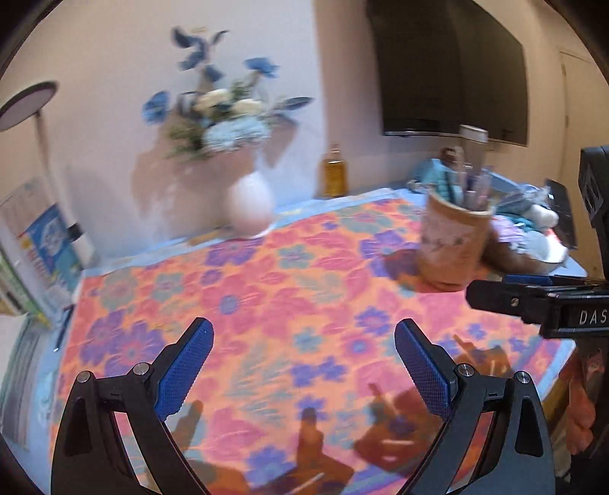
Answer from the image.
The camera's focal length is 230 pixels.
* **the white vase aperture needed:** 93 mm
* **closer to camera (the white vase vs the amber bottle):** The white vase
* **distance from the floral tablecloth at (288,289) to the white vase at (249,208):** 164 mm
* **depth order the tan holder vs the floral tablecloth - farther:** The floral tablecloth
